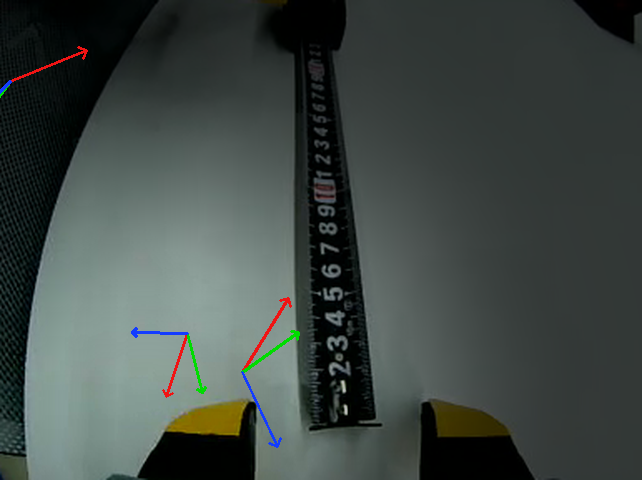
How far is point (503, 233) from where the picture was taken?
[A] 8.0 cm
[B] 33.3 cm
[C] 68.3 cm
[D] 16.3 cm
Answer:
D
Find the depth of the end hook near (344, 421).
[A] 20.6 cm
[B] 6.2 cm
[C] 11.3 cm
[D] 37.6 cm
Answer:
C
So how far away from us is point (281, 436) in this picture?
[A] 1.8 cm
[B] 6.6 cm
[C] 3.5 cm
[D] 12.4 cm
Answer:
D
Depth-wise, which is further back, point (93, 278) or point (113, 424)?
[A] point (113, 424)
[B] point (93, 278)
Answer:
B
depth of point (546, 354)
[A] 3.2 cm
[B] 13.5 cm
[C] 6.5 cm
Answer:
B
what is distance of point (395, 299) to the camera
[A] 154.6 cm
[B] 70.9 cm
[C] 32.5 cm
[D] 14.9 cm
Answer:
D
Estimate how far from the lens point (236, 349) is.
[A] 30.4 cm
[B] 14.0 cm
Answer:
B
